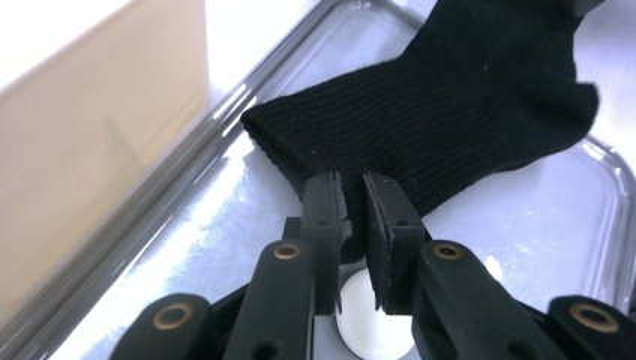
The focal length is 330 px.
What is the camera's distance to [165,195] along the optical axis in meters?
0.13

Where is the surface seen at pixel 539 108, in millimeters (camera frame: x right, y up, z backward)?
(107, 35, -157)

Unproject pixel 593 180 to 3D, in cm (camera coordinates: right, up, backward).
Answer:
(15.1, 0.0, -17.7)

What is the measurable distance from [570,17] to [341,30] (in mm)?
137

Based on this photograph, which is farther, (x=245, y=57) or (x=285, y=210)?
(x=245, y=57)

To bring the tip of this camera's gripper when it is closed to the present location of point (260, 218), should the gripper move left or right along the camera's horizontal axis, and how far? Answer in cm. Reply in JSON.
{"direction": "left", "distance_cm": 3.3}

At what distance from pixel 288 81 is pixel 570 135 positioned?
0.13m

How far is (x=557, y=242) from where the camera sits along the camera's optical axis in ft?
0.53

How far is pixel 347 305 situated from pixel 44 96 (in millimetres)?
112

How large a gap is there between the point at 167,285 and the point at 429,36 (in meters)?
0.17

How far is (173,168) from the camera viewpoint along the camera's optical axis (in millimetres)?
132

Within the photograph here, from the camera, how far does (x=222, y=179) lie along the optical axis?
13.6 cm

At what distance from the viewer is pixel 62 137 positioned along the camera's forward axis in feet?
0.26

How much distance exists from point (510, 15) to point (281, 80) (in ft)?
0.43

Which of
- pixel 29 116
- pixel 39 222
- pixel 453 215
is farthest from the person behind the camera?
pixel 453 215

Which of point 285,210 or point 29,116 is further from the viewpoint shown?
point 285,210

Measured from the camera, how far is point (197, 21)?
0.334ft

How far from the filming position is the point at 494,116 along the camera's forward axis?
0.15 m

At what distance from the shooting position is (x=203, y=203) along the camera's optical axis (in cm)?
13.1

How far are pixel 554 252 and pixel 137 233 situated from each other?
0.19 m

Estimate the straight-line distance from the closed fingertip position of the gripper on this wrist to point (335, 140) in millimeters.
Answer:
23

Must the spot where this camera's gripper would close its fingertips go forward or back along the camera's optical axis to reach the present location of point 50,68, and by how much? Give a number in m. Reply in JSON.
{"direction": "back", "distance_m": 0.049}

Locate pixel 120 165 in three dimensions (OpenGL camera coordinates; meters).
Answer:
(-0.066, 0.005, -0.108)

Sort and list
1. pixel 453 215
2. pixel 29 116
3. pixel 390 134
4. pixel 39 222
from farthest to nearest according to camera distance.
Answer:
pixel 453 215
pixel 390 134
pixel 39 222
pixel 29 116

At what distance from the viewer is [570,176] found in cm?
17.5

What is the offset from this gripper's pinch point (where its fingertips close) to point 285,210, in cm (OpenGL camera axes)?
(-2.3, -0.5, -2.4)
